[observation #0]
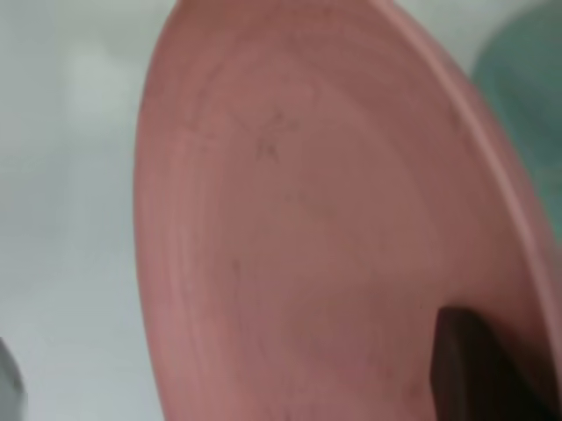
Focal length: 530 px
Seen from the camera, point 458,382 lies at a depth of 9.7 centimetres.
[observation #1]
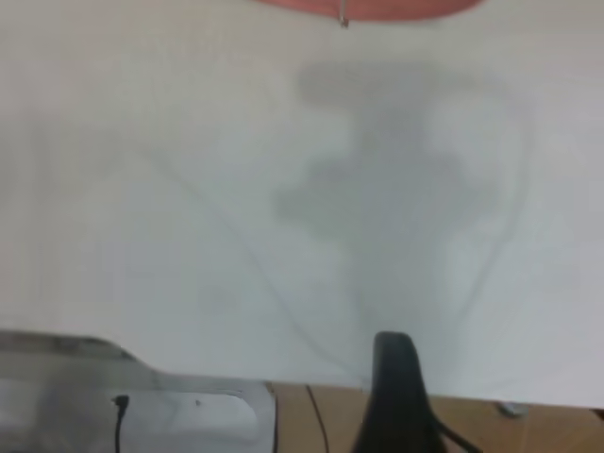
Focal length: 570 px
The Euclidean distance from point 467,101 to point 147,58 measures 22.6 centimetres.
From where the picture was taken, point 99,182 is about 41.0 centimetres away.
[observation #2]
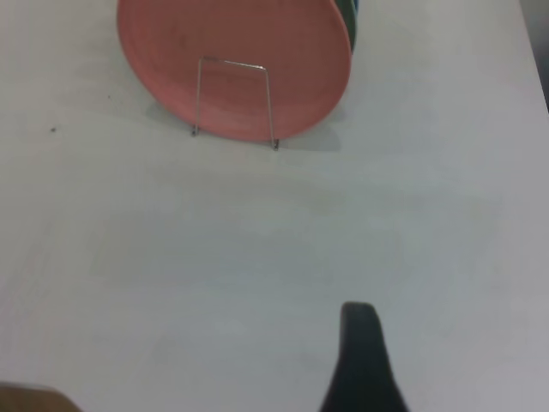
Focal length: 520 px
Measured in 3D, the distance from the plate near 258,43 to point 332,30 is 7.1 centimetres.
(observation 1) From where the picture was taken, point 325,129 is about 41.1 centimetres away.
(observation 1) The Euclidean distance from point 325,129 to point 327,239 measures 8.1 centimetres.
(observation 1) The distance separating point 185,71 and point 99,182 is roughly 10.0 centimetres.
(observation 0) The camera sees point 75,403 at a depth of 32.8 centimetres.
